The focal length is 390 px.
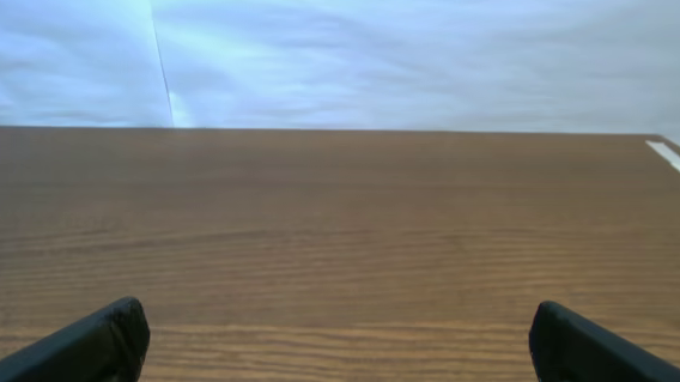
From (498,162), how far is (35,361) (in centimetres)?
55.1

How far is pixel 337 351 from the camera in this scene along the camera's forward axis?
11.09 inches

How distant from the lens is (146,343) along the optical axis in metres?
0.098

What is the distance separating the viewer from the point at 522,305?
1.060ft

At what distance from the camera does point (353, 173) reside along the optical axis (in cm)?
50.7

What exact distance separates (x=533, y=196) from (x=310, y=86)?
343 mm

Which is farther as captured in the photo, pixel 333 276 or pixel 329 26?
pixel 329 26

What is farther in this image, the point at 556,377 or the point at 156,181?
the point at 156,181

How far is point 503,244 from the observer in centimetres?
39.0

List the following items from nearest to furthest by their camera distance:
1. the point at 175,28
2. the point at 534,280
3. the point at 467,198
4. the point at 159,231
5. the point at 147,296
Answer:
the point at 147,296, the point at 534,280, the point at 159,231, the point at 467,198, the point at 175,28

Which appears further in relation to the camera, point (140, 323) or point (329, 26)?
point (329, 26)

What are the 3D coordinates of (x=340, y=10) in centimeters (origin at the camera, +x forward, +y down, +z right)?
(53.7, -24.5, 0.1)

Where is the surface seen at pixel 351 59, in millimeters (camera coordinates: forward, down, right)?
(571, -190, 16)

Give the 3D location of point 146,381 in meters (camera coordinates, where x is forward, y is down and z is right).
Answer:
(0.258, 0.128, -0.130)

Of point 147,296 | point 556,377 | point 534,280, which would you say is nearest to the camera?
point 556,377

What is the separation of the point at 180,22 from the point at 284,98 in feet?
0.572

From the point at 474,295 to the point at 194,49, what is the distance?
491 mm

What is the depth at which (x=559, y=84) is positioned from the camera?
1.930 ft

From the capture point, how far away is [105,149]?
0.551 m

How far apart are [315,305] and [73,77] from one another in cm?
52.7

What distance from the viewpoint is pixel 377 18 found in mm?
542

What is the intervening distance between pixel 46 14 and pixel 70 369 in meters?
0.644

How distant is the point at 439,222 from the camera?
421 millimetres
